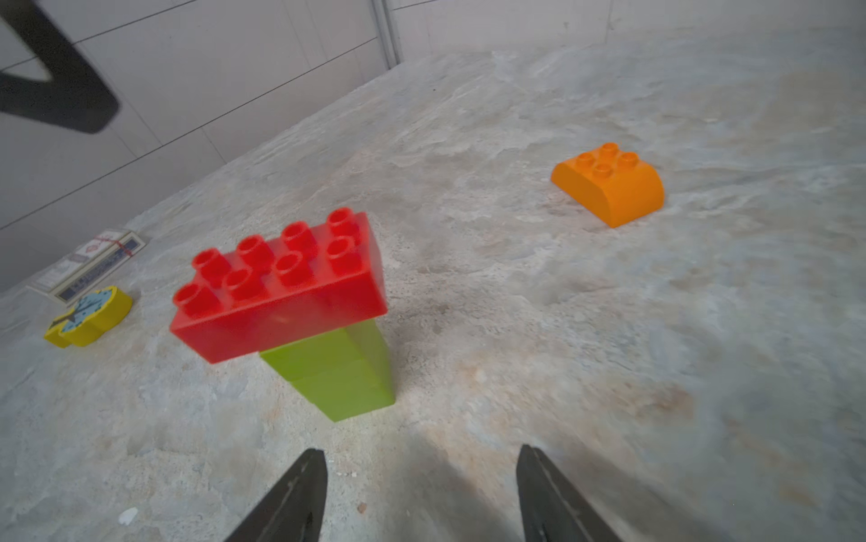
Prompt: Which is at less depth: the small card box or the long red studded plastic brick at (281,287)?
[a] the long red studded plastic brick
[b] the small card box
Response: a

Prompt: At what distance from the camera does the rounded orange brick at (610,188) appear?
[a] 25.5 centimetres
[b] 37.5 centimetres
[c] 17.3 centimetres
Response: c

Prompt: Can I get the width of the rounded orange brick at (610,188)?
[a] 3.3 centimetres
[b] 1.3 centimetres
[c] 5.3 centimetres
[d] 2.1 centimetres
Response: c

